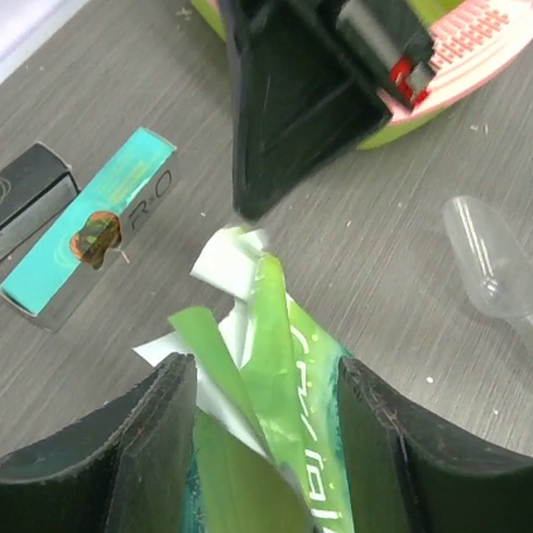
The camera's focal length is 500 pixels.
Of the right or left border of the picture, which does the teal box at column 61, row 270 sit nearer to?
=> left
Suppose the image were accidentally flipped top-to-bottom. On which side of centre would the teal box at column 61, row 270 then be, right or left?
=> left
